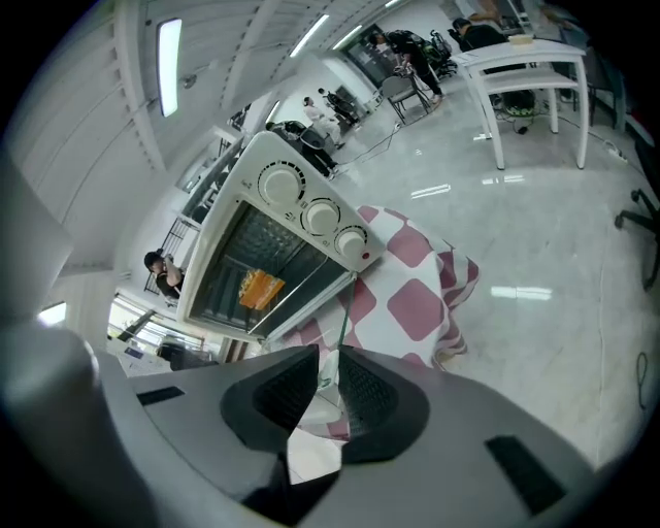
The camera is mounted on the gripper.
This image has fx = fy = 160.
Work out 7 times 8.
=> 7 times 8 is 56.
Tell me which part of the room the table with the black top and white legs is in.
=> The table toward the top right has white legs, but its top is white too, not black.
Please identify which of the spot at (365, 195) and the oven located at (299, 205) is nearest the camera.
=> Closer: the oven located at (299, 205)
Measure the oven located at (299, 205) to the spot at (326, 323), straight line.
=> Estimated: 23.8 centimetres.
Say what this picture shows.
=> A gripper's dark jaws are in front of a small white countertop oven on a checked cloth, in a large bright room with people in the background.
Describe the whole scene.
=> A wide-angle view from a gripper shows a tilted white oven with three knobs and something orange behind its glass door, standing on a pink and white patterned cloth. Behind it is a bright indoor workspace with a shiny pale floor, ceiling lights, chairs and a white table. Several people in the background are standing or sitting.
